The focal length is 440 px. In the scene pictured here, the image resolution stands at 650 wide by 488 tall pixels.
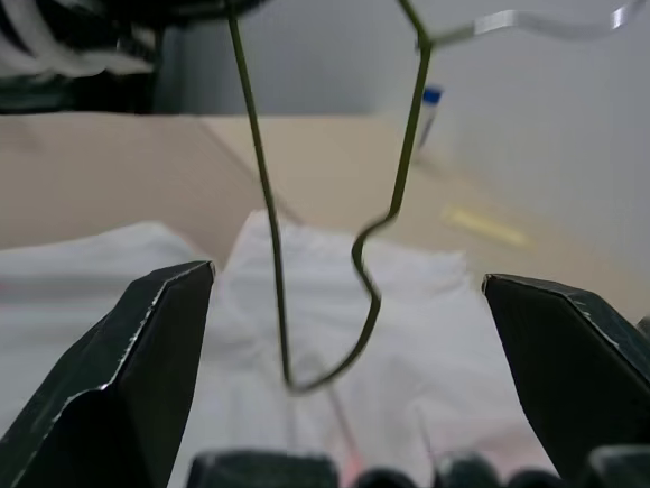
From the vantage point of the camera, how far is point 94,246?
370 millimetres

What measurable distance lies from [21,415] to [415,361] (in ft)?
1.014

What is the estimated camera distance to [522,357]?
8.7 centimetres

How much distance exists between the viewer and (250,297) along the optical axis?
13.83 inches

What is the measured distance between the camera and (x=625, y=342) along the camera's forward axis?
0.212 ft

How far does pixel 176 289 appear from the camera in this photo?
0.077 m

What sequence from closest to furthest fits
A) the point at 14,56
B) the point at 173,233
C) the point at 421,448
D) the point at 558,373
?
the point at 558,373 < the point at 14,56 < the point at 421,448 < the point at 173,233

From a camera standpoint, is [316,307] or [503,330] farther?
[316,307]

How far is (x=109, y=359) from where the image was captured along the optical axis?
0.193 feet

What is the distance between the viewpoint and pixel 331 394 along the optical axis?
0.955ft

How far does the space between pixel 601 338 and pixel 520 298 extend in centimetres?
2.3

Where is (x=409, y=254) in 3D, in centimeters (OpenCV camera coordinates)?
(9.1, 1.1, 48.0)

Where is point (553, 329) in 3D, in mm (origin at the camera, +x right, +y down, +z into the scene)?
(39, 15, 77)

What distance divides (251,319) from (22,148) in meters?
0.369

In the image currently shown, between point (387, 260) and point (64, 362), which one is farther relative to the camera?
point (387, 260)

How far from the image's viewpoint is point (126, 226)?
0.419m

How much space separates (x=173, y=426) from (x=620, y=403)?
2.65 inches

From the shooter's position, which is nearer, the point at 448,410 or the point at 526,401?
the point at 526,401

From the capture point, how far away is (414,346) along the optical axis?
35.1cm

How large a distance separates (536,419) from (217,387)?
23.9 centimetres

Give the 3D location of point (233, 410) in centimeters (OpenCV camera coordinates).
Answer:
(-5.7, 10.4, 27.4)

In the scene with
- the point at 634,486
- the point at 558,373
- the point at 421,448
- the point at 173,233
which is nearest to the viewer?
the point at 634,486

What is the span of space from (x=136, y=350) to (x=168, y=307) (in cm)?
1.2
